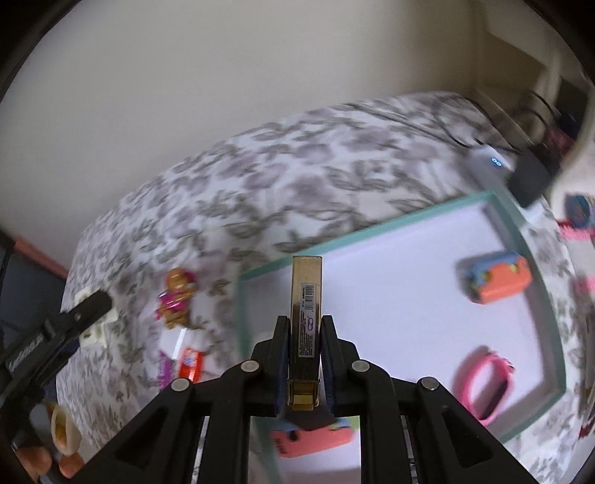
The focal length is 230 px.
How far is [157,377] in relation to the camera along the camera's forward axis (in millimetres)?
241

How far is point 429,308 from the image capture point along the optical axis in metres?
0.183

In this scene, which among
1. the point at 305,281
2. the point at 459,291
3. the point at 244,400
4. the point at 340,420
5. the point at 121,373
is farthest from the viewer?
the point at 121,373

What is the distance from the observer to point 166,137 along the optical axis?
1.296ft

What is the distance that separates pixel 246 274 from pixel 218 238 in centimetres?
10.1

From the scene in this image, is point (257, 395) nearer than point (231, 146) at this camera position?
Yes

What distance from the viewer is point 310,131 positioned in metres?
0.331

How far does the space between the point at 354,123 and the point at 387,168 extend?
11.8 centimetres

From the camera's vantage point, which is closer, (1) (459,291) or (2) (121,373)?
(1) (459,291)

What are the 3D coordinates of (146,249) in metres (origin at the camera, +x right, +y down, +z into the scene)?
(-0.284, -0.025, 0.349)

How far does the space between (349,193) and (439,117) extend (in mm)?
233

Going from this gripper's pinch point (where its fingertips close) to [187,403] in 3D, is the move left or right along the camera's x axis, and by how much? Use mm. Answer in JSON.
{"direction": "left", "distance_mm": 38}

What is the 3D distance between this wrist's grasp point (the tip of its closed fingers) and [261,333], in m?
0.110

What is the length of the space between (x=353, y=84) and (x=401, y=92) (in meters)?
0.103

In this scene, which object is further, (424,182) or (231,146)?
(231,146)

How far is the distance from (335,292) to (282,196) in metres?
0.148

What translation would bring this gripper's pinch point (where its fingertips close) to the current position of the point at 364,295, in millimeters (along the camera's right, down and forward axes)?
(58, -6, 78)

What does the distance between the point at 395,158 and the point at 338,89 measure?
218 millimetres

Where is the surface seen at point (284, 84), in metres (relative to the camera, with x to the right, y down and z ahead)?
(-0.032, -0.333, 0.332)

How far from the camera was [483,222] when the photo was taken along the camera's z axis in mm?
192

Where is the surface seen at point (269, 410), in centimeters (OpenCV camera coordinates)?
(-1.1, 4.9, 6.5)

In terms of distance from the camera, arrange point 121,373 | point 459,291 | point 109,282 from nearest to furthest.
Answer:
1. point 459,291
2. point 121,373
3. point 109,282

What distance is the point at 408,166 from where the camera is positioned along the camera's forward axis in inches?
9.83

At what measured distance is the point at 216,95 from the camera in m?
0.335

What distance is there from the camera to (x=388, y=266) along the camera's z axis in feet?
0.691

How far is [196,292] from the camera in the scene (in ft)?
0.895

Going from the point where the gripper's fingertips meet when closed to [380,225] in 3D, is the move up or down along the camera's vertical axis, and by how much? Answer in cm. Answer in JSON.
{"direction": "up", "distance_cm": 7.0}
